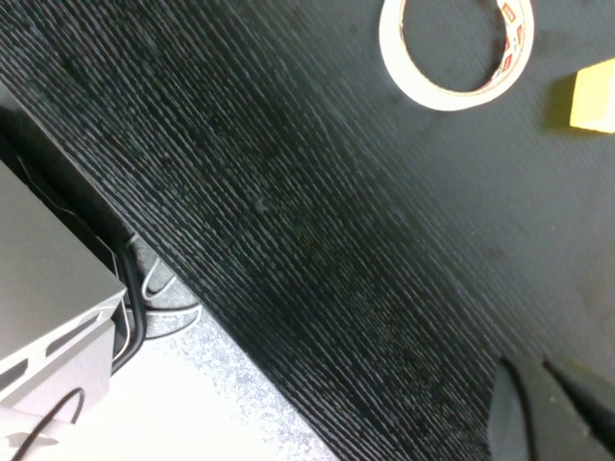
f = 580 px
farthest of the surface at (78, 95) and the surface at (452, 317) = surface at (452, 317)
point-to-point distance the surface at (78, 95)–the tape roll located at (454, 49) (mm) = 238
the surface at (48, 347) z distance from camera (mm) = 762
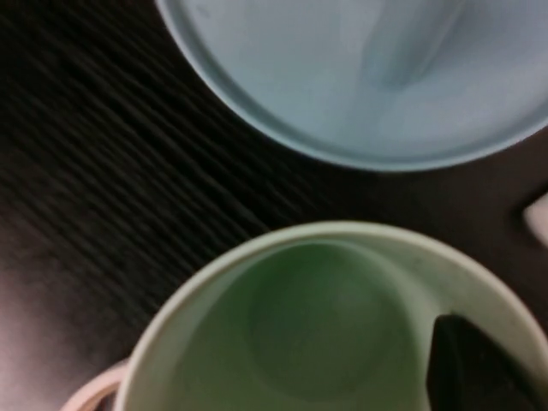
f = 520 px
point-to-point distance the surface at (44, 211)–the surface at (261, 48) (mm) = 132
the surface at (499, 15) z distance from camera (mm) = 248
